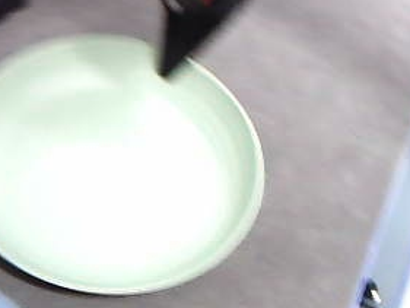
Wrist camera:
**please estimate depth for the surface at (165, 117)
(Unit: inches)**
around 20.7 in

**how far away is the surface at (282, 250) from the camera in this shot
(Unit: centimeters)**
around 46.3 cm

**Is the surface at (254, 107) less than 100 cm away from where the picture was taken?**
yes

